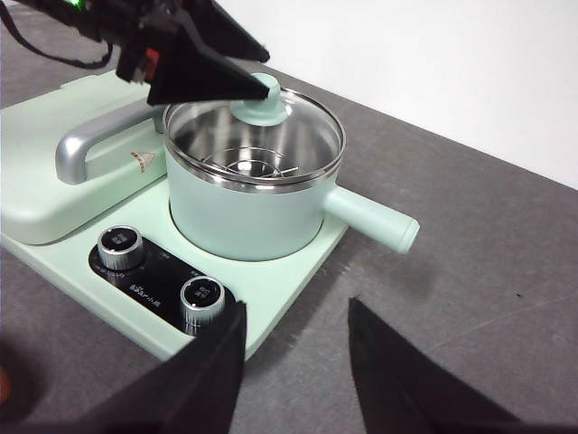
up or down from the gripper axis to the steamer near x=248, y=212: Down
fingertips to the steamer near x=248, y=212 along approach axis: 198 millimetres
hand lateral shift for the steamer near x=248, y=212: Left 38 millimetres
